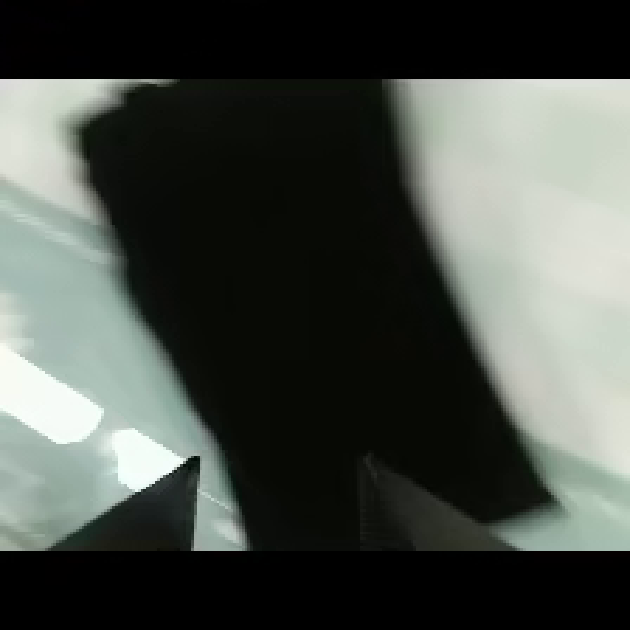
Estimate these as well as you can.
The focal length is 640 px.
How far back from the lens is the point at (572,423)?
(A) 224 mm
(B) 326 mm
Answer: (B)
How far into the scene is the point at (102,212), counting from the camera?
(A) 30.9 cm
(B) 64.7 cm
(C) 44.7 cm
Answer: (C)
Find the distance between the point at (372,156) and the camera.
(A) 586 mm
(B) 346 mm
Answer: (B)
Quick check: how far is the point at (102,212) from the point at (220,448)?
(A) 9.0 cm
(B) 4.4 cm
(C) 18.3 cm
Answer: (C)
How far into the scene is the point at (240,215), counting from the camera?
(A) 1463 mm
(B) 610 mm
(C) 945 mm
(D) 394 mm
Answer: (D)
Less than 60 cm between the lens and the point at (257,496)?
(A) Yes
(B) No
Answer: (A)
